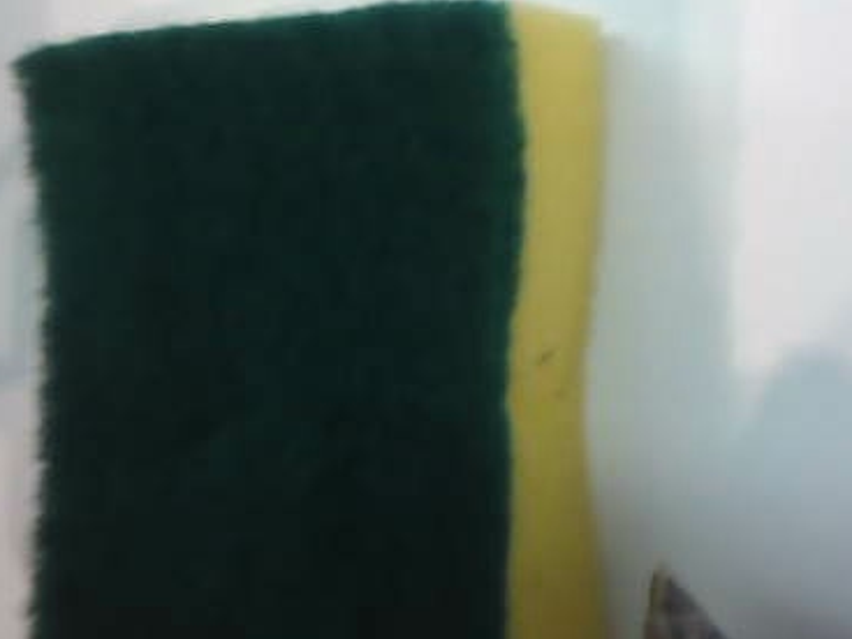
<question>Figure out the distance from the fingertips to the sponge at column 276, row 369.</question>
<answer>2.9 cm.</answer>
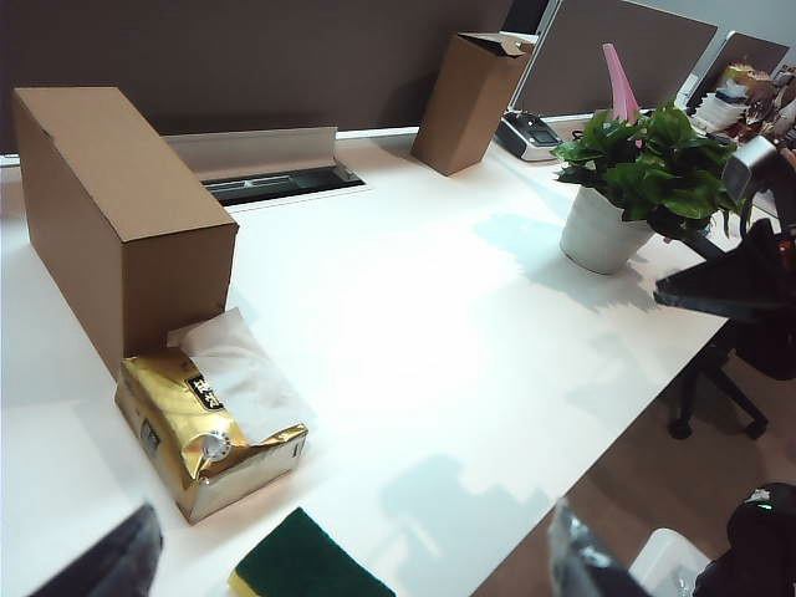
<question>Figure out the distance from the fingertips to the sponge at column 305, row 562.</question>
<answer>36.6 cm.</answer>
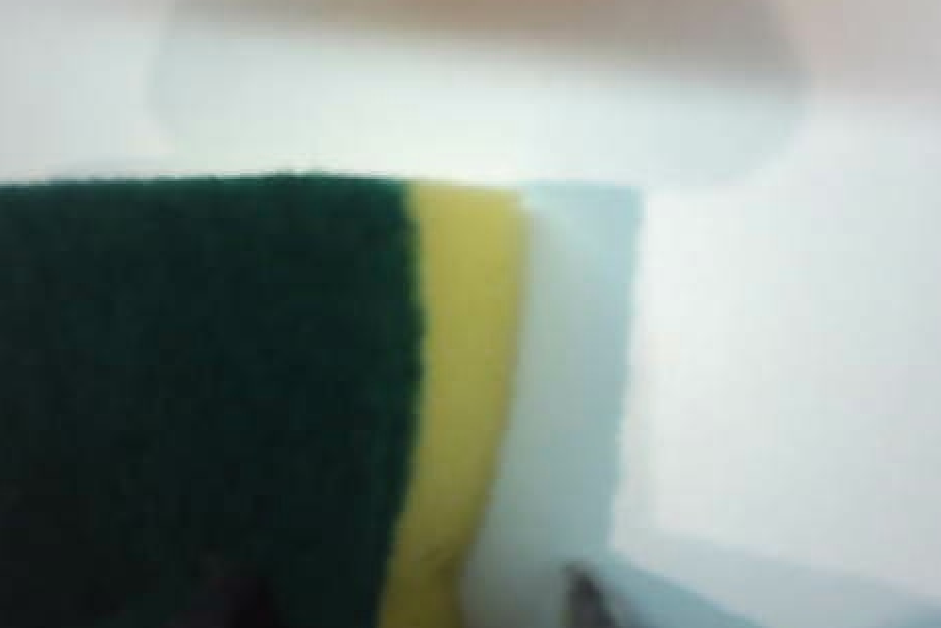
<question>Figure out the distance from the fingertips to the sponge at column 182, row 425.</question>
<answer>2.8 cm.</answer>
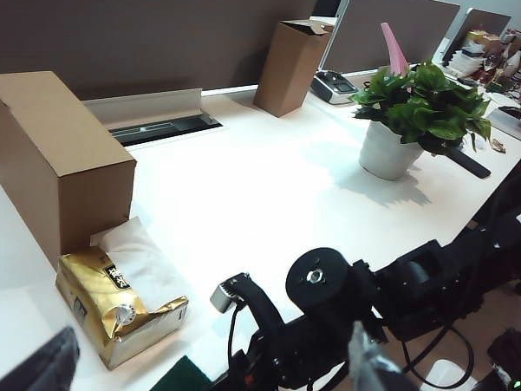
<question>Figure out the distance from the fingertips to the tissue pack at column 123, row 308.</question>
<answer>37.9 cm.</answer>
